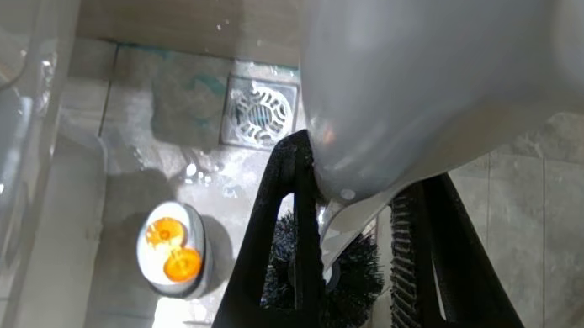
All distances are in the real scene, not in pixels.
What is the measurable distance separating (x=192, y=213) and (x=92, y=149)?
269 millimetres

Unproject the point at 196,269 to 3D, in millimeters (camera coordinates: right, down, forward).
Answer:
(-78, 86, 438)

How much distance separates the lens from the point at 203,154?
2.509ft

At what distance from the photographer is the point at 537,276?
73.3cm

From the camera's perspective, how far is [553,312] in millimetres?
724

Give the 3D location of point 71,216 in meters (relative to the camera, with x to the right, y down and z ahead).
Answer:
(-0.253, 0.060, 0.618)

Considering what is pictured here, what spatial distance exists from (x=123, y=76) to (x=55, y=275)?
322mm

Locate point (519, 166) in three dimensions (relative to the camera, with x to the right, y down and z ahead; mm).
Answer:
(328, 3, 774)

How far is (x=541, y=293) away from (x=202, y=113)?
0.536m

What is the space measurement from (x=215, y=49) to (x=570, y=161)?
1.791 ft

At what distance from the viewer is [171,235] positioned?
1.492ft

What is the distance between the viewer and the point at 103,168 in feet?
2.426

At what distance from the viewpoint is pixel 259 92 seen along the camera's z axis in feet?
2.629

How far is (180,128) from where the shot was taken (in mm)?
773

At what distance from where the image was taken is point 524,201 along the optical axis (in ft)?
2.492

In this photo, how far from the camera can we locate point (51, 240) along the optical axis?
1.835ft
